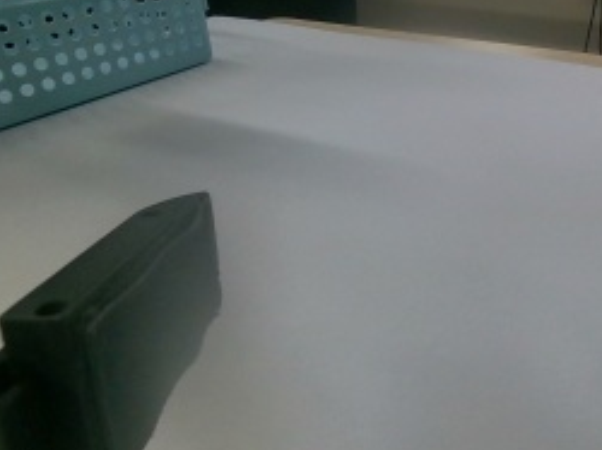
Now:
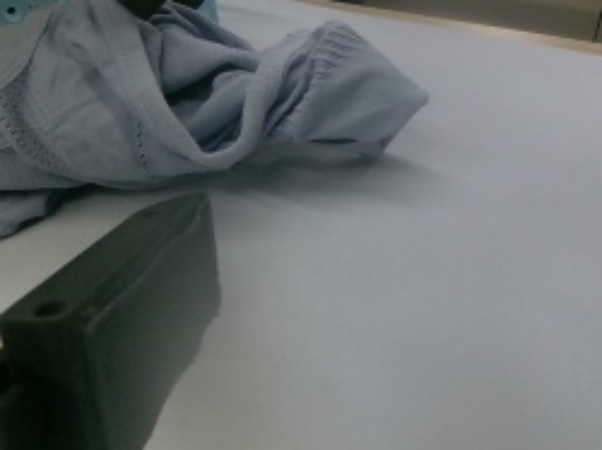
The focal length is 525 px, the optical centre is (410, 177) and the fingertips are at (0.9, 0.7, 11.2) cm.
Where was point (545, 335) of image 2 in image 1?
[534, 334]
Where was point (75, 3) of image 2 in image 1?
[71, 36]
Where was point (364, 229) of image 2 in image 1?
[361, 232]
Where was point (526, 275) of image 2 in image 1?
[516, 275]
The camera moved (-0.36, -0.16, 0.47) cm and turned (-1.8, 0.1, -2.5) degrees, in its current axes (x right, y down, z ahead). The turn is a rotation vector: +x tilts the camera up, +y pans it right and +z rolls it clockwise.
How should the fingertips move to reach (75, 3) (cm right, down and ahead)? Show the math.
Match in image 1: (71, 36)
Lens distortion: small
Corrected for the turn = (71, 36) rotated by (1.8, -0.1, 2.5) degrees = (73, 3)
Disparity in x = 73 − 75 = -2 px, too small to triangulate
Estimated depth ≈ 23.6 cm
Right of the camera ≈ -15.2 cm
Down from the camera ≈ -7.9 cm
From the fingertips = (right, down, depth) − fingertips = (-15.2, -7.9, 23.6) − (0.9, 0.7, 11.2) = (-16.1, -8.6, 12.4) cm
Between the fingers? no
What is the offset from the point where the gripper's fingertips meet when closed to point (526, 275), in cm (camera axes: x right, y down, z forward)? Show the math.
Match in image 1: (516, 275)
Lens distortion: small, but the point shifts too little to triangulate reliably
Estimated depth ≈ 20.6 cm
Right of the camera = (x − centre x) × depth / focal length = (526 − 410) × 20.6 / 525 = 4.6 cm
Down from the camera = (y − centre y) × depth / focal length = (275 − 177) × 20.6 / 525 = 3.8 cm
From the fingertips = (right, down, depth) − fingertips = (4.6, 3.8, 20.6) − (0.9, 0.7, 11.2) = (3.7, 3.1, 9.4) cm
Between the fingers? no
